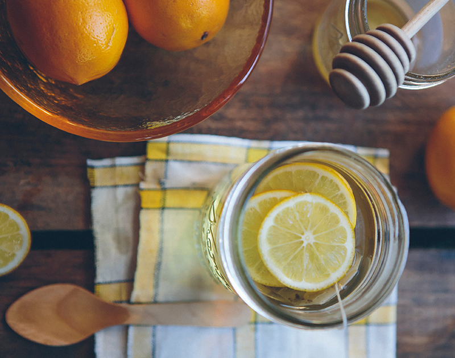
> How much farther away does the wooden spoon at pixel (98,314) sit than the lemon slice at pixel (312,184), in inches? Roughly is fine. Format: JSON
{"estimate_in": 2}
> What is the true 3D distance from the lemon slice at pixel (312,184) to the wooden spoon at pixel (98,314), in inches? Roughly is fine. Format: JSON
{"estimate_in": 6}
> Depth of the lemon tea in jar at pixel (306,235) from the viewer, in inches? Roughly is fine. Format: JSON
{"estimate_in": 10}
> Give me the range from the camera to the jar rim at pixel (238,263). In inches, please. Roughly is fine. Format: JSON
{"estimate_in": 8}
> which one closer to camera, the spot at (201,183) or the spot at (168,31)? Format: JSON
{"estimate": "spot at (168,31)"}
